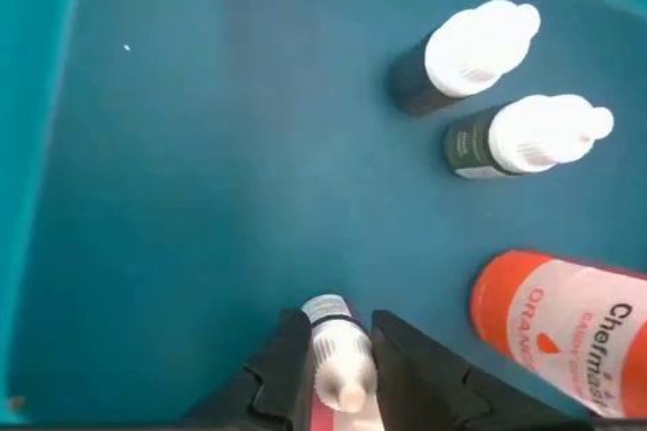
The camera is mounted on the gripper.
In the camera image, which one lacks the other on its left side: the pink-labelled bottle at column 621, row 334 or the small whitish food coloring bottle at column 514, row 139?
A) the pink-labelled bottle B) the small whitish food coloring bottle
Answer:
B) the small whitish food coloring bottle
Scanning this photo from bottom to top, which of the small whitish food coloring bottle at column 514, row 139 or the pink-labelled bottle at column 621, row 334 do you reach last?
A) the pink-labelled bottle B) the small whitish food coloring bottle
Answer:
B) the small whitish food coloring bottle
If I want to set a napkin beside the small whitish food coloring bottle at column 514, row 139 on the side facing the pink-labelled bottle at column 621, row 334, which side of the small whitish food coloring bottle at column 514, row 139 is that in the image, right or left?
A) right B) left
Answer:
A) right
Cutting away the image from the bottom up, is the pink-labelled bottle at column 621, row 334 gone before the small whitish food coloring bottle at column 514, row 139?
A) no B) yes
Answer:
B) yes
